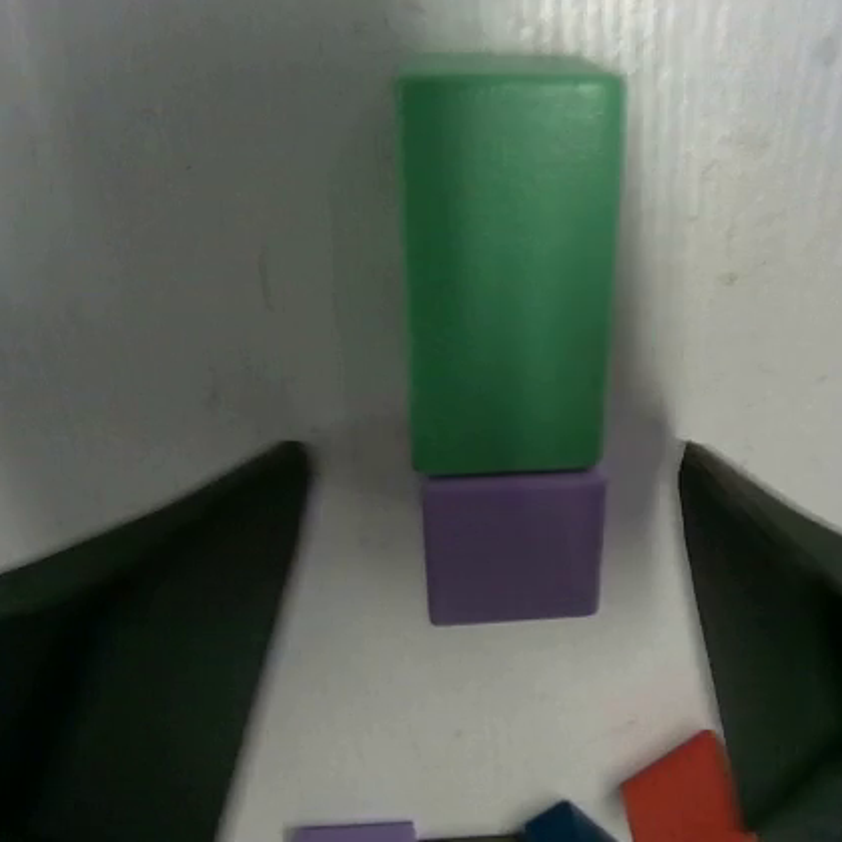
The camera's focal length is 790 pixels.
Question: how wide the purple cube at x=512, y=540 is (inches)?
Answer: I'd estimate 1.1 inches.

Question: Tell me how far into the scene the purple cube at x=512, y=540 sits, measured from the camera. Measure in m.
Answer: 0.127 metres, roughly.

